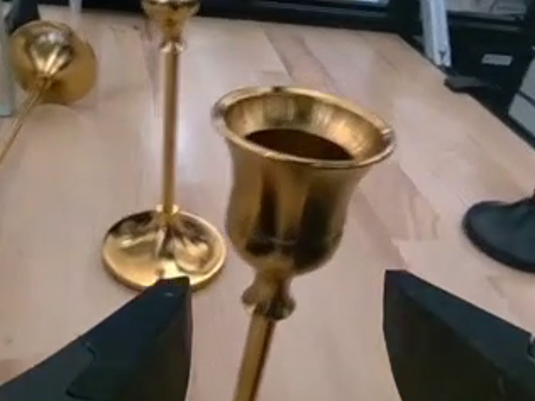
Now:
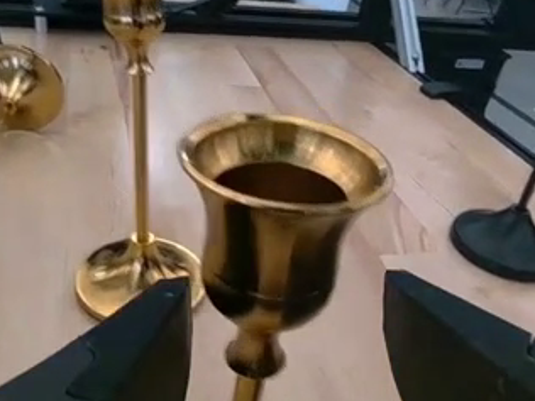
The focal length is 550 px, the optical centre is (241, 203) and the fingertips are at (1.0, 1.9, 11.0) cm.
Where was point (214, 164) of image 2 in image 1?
[241, 127]
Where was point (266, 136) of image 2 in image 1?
[288, 106]
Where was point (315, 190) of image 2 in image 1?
[327, 151]
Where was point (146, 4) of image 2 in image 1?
out of view
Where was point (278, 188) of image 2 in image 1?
[295, 147]
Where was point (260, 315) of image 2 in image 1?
[275, 259]
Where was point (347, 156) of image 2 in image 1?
[357, 125]
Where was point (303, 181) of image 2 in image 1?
[317, 144]
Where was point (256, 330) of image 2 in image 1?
[271, 274]
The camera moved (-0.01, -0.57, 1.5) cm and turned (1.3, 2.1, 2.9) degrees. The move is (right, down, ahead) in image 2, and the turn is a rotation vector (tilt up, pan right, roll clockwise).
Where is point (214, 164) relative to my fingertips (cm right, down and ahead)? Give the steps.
In image 1: (241, 127)
Lens distortion: small
Corrected for the turn = (241, 127) rotated by (-1.3, -2.1, -2.9) degrees = (217, 140)
Shift in y = 140 - 164 = -24 px
Pixels from centre = 140 - 203 = -63 px
Depth = (focal length * move down - pixels from centre * move ahead) / shift = (550 * (-0.57) - (-63) * 1.5) / (-24) = (-313.5 - (-94.5)) / (-24) = -219 / (-24) = 9.1 cm
Right of the camera = (x - centre x) * depth / focal length = (214 - 241) * 9.1 / 550 = -0.4 cm
Down from the camera = (y - centre y) * depth / focal length = (164 - 203) * 9.1 / 550 = -0.6 cm
From the fingertips = (right, down, depth) - fingertips = (-0.4, -0.6, 9.1) - (1.0, 1.9, 11.0) = (-1.4, -2.5, -1.9) cm
Between the fingers? no
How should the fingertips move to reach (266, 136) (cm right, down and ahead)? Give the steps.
In image 1: (288, 106)
Lens distortion: small
Corrected for the turn = (288, 106) rotated by (-1.3, -2.1, -2.9) degrees = (263, 117)
Shift in y = 117 - 136 = -19 px
Pixels from centre = 117 - 203 = -86 px
Depth = (focal length * move down - pixels from centre * move ahead) / shift = (550 * (-0.57) - (-86) * 1.5) / (-19) = (-313.5 - (-129)) / (-19) = -184.5 / (-19) = 9.7 cm
Right of the camera = (x - centre x) * depth / focal length = (266 - 241) * 9.7 / 550 = 0.4 cm
Down from the camera = (y - centre y) * depth / focal length = (136 - 203) * 9.7 / 550 = -1.2 cm
From the fingertips = (right, down, depth) - fingertips = (0.4, -1.2, 9.7) - (1.0, 1.9, 11.0) = (-0.6, -3.1, -1.3) cm
Between the fingers? no
